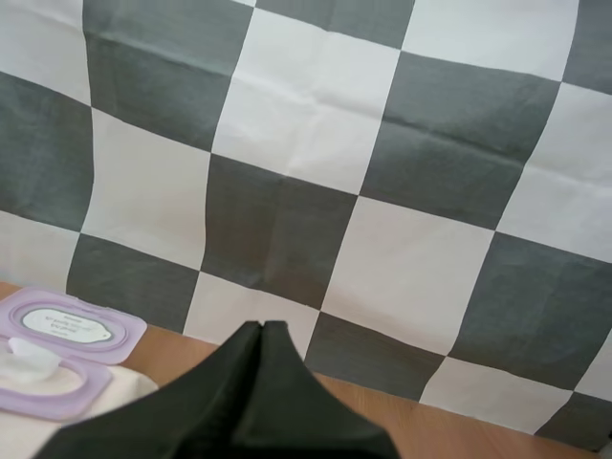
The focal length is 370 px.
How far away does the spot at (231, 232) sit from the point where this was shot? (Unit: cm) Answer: 42.8 centimeters
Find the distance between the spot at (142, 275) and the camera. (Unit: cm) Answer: 46.3 centimeters
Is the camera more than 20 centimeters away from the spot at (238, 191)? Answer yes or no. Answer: yes
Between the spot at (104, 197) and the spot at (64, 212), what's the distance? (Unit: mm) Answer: 57 millimeters
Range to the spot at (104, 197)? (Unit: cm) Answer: 44.1 centimeters
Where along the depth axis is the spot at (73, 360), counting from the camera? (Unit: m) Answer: 0.274 meters
